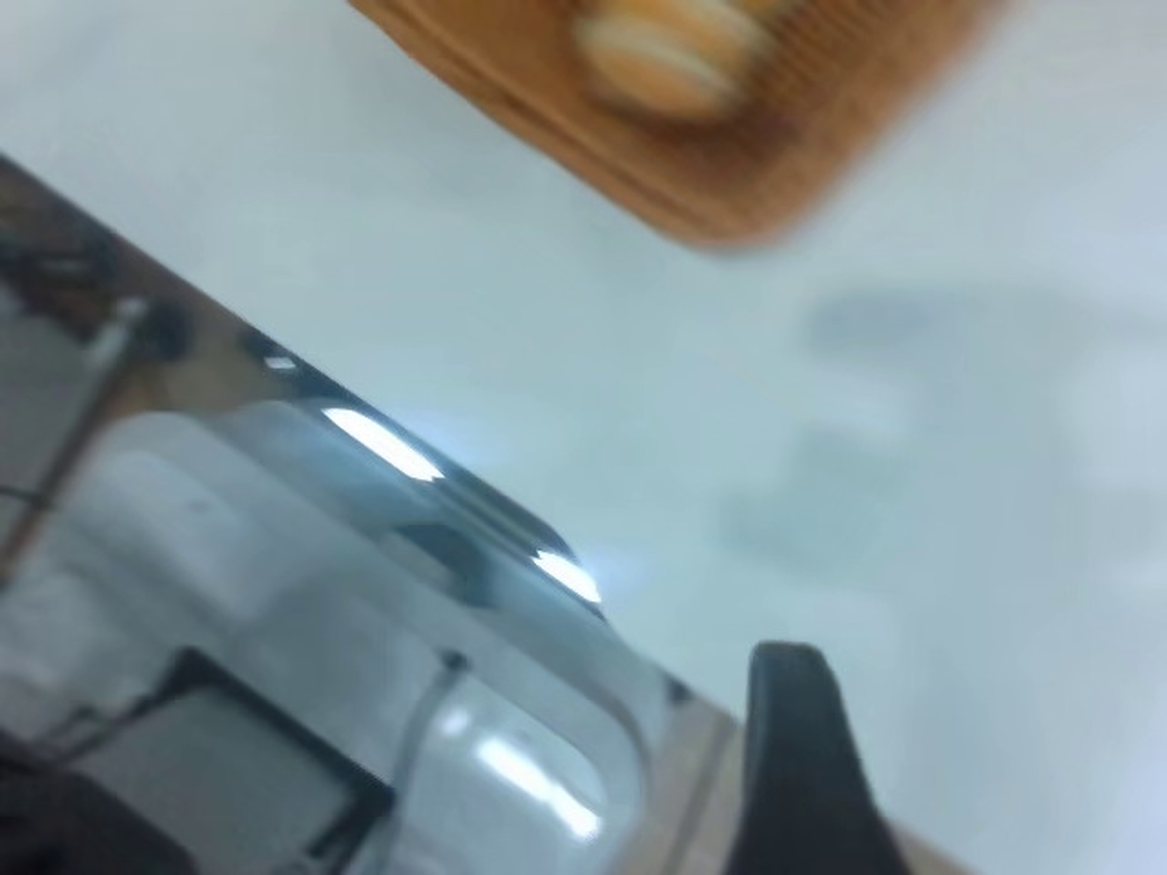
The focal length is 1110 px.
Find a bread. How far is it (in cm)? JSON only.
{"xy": [671, 50], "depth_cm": 37.5}
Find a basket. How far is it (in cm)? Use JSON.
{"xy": [732, 199], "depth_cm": 37.6}
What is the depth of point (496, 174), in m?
0.443
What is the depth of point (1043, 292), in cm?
41.1
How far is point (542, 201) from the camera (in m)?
0.441
